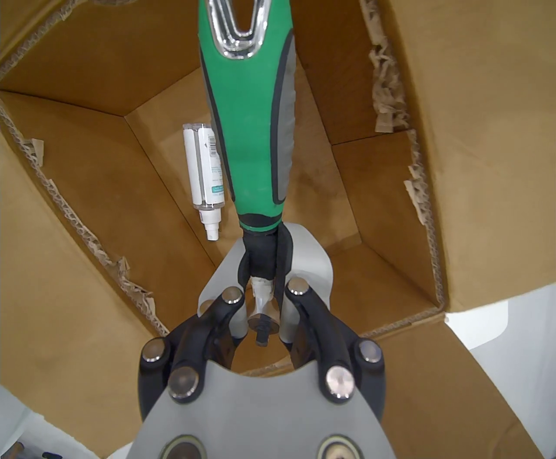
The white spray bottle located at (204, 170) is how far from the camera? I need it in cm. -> 24.3 cm
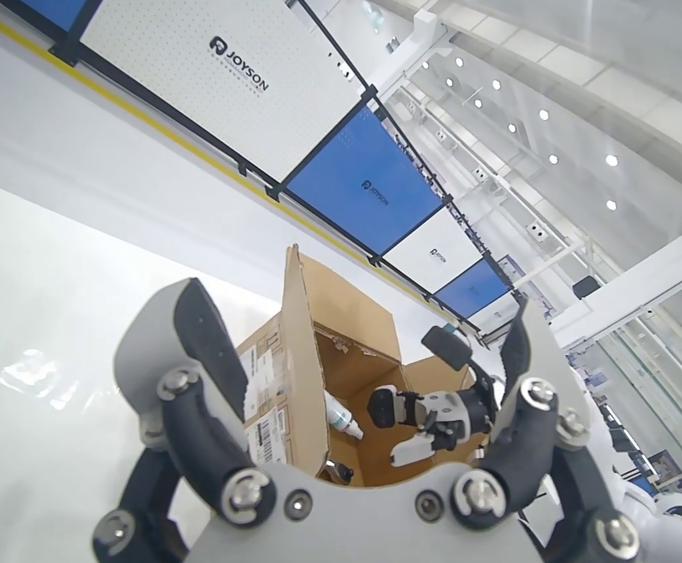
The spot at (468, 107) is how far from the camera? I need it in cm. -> 629.3 cm
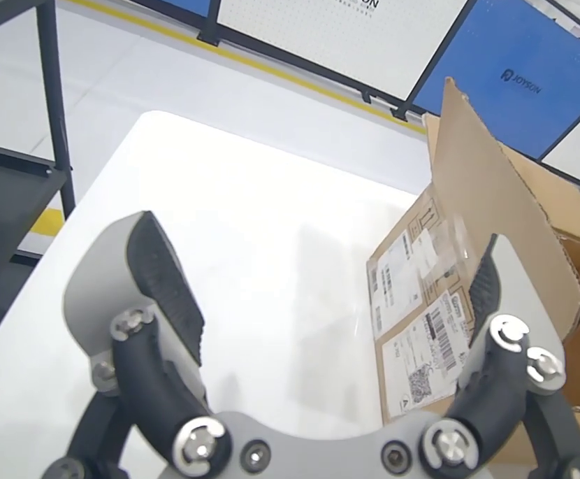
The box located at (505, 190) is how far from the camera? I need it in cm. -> 18.8 cm
